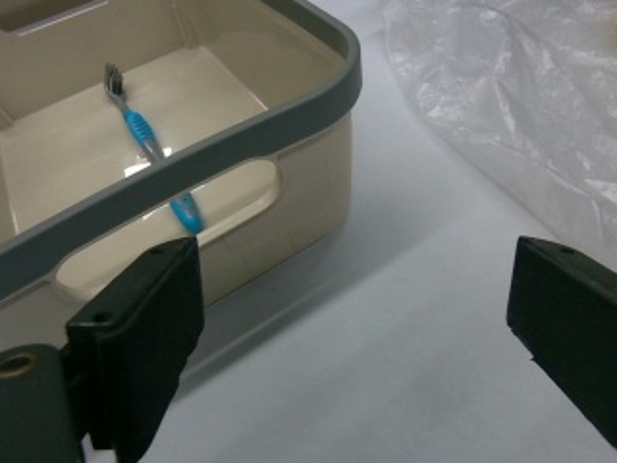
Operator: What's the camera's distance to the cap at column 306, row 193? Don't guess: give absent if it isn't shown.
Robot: absent
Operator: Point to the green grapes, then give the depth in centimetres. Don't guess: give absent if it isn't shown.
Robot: absent
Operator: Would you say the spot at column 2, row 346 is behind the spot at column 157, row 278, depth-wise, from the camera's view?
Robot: Yes
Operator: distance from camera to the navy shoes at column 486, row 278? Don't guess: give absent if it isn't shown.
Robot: absent
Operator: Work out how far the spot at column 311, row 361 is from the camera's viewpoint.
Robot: 17.8 centimetres
